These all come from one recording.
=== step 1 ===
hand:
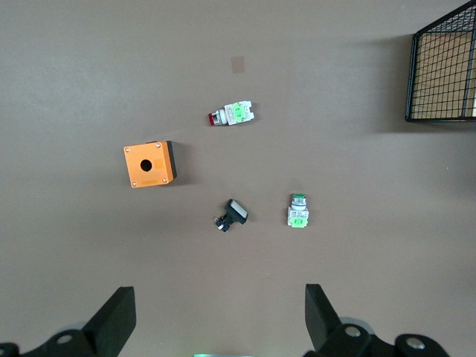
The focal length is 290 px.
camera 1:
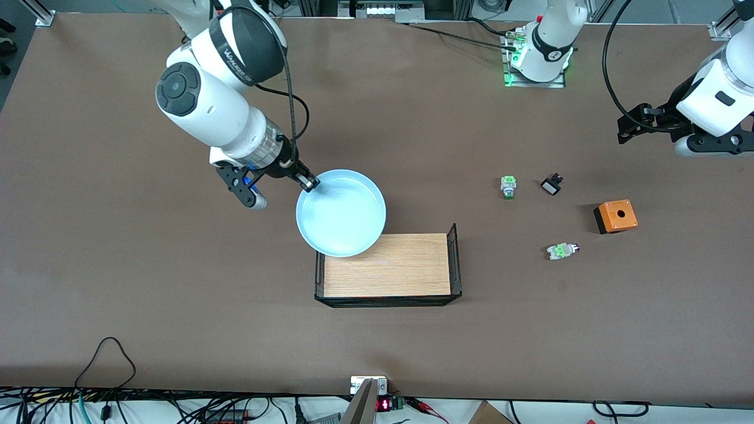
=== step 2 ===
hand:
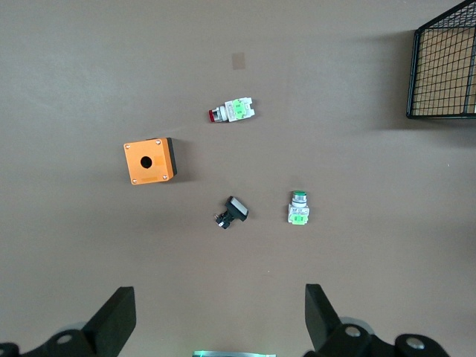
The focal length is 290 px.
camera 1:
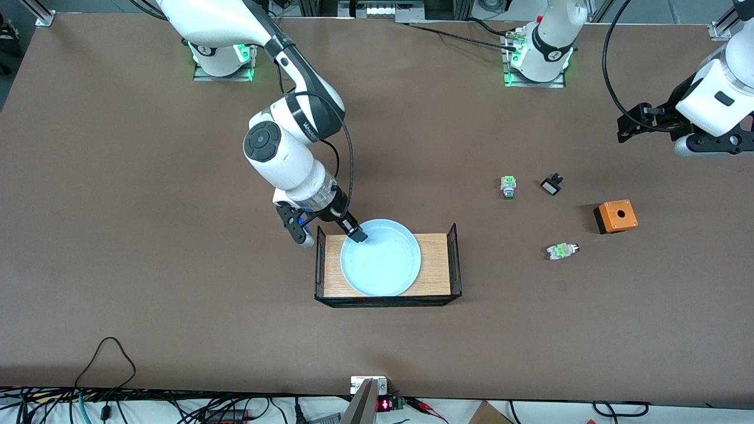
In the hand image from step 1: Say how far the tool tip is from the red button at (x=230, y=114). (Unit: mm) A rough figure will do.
412 mm.

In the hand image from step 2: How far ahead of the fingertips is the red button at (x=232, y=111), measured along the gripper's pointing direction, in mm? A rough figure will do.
380 mm.

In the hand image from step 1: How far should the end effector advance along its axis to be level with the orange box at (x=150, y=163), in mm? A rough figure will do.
372 mm.

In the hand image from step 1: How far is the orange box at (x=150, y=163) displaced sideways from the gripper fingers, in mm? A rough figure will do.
Left by 155 mm.

